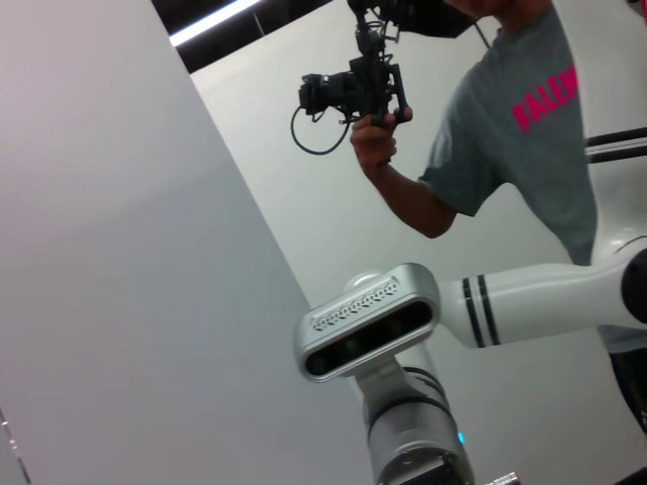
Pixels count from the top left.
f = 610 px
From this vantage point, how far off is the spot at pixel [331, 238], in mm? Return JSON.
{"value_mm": 2344}

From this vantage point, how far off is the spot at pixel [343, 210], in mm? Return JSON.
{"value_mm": 2373}

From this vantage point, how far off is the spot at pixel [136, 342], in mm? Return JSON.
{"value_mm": 795}

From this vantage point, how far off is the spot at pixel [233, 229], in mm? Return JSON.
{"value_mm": 821}

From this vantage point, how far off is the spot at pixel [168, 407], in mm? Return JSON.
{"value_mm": 780}

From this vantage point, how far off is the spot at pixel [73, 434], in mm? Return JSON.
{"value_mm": 774}

